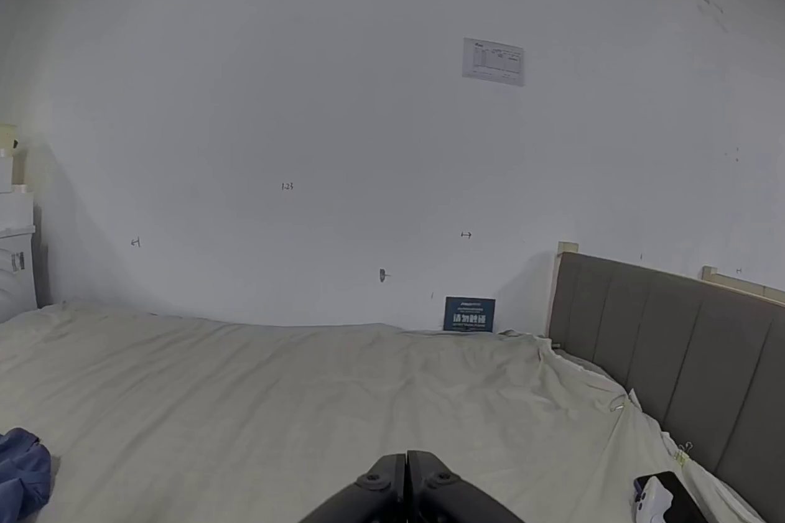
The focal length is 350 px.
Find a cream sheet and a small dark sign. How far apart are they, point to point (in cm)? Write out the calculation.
Cream sheet: pixel (191, 436), depth ≈ 47.5 cm
Small dark sign: pixel (464, 313), depth ≈ 122.6 cm
Offset across the image ≈ 56.9 cm
Depth offset = 122.6 - 47.5 = 75.1 cm
Straight-line distance = sqrt(offset across the image^2 + depth offset^2) = sqrt(56.9^2 + 75.1^2) = 94.2 cm
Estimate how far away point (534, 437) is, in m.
0.56
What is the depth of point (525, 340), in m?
1.09
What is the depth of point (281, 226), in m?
1.12
